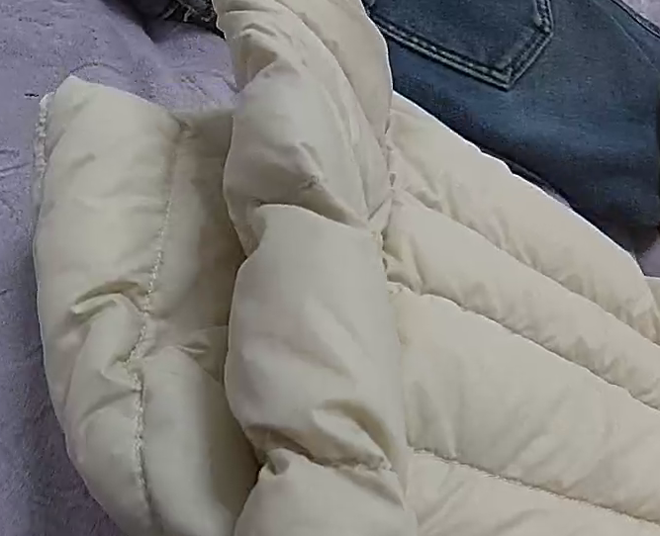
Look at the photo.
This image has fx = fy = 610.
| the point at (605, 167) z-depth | 13.8 in |
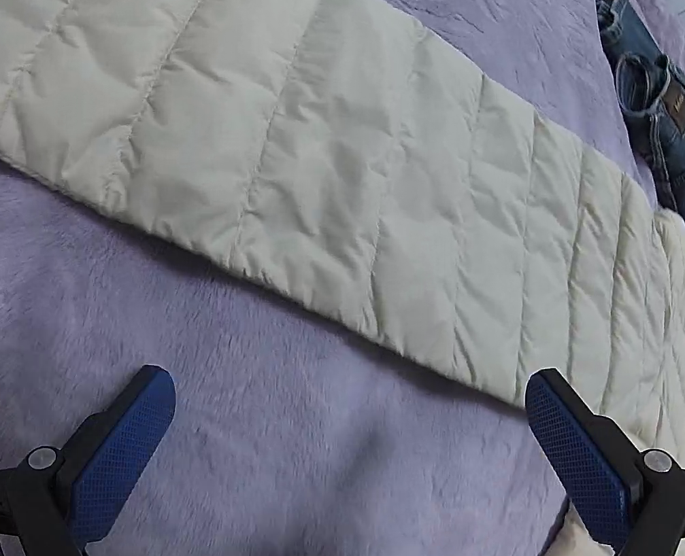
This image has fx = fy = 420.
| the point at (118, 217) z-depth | 4.2 in |
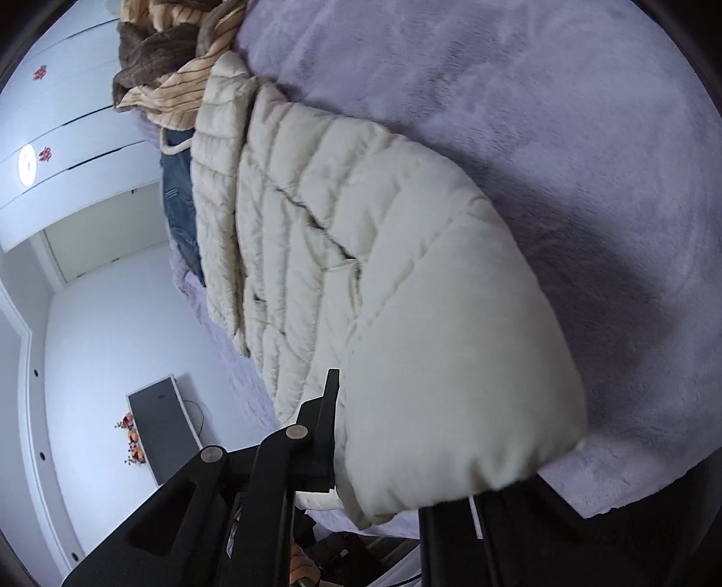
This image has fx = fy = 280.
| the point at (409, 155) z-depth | 3.6 in |
